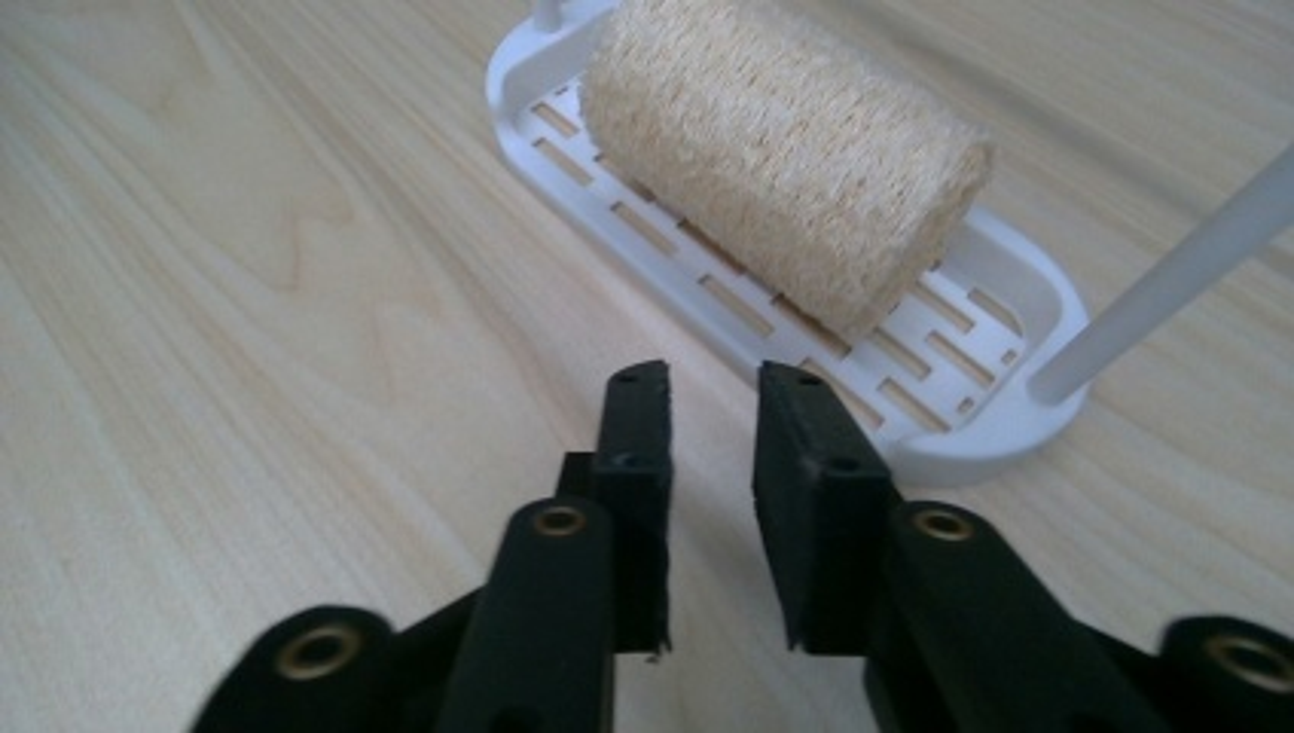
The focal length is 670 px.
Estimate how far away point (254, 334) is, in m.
0.156
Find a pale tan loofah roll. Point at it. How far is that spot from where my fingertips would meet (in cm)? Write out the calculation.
Where the fingertips would meet: pixel (698, 405), depth ≈ 11.2 cm
Pale tan loofah roll: pixel (810, 157), depth ≈ 12.8 cm
Forward = object depth - fingertip depth = 12.8 - 11.2 = 1.6 cm
Right of the fingertips ≈ 2.3 cm
Down from the fingertips ≈ -4.7 cm
Straight-line distance = √(forward² + right² + down²) = √(1.6² + 2.3² + (-4.7)²) = 5.5 cm
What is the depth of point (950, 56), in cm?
20.4
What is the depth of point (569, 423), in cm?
14.6
